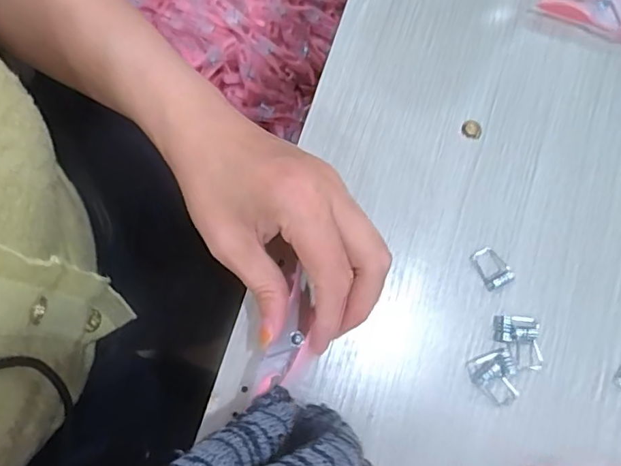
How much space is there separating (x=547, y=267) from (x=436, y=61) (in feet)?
0.458

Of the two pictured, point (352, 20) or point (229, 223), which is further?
point (352, 20)

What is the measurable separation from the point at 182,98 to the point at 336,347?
0.502 feet

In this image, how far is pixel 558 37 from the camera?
34.2 cm

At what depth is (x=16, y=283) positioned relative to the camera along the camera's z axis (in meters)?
0.235

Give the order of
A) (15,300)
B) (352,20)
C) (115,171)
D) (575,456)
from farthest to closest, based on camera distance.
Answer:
(115,171) > (352,20) > (575,456) > (15,300)

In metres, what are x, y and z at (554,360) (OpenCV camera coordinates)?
(0.133, 0.069, 0.297)

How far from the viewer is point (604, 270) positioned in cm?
31.2

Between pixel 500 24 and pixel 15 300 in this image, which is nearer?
pixel 15 300

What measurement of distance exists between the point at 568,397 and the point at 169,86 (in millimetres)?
270

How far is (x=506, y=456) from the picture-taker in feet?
0.929

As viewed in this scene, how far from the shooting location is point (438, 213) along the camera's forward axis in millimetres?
306

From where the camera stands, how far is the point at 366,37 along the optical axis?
0.326 meters

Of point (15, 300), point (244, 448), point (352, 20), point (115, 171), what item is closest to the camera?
point (244, 448)

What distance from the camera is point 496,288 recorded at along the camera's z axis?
300 mm

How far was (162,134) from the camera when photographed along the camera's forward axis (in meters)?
0.263

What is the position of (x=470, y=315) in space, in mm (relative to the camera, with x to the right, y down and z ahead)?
(88, 45, 298)

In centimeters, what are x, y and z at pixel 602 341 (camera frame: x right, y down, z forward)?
(16.1, 6.0, 30.3)

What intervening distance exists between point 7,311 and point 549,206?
0.295 m

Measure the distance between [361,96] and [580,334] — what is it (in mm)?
183

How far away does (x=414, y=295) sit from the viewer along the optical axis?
0.297m

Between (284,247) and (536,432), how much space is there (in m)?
0.165
